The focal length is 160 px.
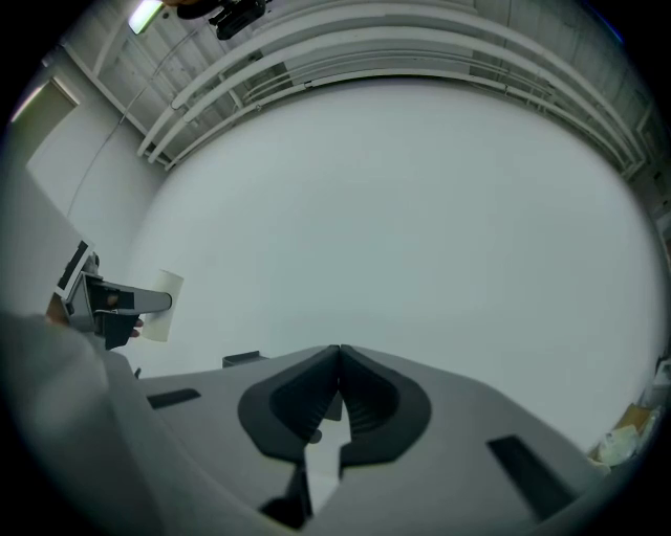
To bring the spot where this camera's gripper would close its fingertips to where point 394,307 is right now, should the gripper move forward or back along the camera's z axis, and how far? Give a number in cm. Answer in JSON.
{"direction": "forward", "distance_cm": 13.0}

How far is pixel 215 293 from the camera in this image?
0.341m

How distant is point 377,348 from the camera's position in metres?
0.225

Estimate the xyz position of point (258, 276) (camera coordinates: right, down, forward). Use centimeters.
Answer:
(-17.0, 2.1, 31.9)

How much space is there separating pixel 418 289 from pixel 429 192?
0.208 m

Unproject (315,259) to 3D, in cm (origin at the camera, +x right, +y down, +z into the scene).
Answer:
(-4.3, -1.6, 29.7)

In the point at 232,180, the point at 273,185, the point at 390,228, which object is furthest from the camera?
the point at 232,180

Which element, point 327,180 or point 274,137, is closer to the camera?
point 327,180

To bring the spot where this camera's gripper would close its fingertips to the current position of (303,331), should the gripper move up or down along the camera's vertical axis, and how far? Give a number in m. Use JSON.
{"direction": "down", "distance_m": 0.059}

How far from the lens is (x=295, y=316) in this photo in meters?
0.272

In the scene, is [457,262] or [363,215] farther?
[363,215]

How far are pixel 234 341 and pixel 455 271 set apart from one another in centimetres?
44.8

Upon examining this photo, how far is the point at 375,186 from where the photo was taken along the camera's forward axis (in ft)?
1.047

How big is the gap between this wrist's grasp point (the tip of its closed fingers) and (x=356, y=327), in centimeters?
14.8

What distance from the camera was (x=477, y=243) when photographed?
230mm

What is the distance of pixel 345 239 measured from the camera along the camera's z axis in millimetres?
295

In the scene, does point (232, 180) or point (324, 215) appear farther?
point (232, 180)

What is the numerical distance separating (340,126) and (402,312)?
0.644 metres

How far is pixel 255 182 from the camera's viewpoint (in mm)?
454

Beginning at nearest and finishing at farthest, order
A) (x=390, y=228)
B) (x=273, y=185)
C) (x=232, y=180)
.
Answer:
(x=390, y=228)
(x=273, y=185)
(x=232, y=180)

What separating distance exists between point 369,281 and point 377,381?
200mm

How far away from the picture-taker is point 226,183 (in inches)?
20.51

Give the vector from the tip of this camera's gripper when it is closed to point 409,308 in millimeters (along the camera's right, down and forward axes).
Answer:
(119, 11, 124)

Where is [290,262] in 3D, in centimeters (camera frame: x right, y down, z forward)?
(-9.3, -1.0, 30.9)

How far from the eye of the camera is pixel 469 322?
19.8 centimetres

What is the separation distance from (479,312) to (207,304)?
58.5 centimetres

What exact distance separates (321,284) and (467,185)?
380mm
